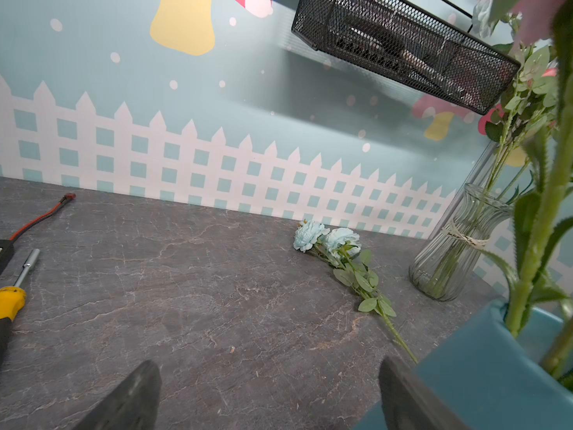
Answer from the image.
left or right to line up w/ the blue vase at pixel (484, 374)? right
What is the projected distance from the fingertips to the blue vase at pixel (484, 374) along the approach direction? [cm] 1.9
